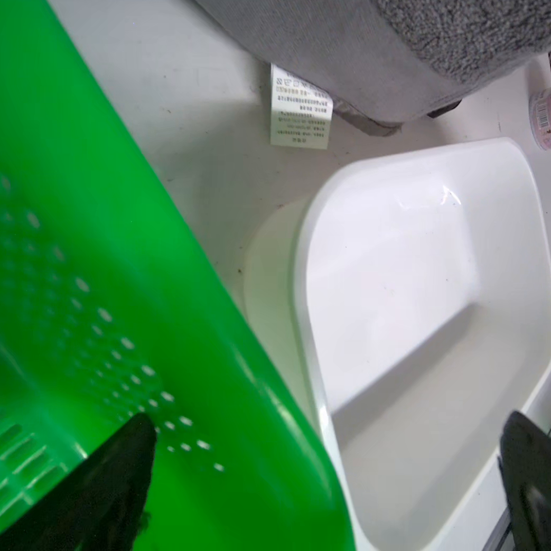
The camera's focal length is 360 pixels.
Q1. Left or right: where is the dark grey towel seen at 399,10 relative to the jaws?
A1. right

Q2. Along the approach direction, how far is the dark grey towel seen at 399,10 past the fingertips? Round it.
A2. 11 cm

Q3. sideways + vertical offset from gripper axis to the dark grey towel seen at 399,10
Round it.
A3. right: 3 cm and up: 10 cm

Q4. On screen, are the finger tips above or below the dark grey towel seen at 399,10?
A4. below

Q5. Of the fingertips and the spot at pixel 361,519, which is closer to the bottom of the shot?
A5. the spot at pixel 361,519

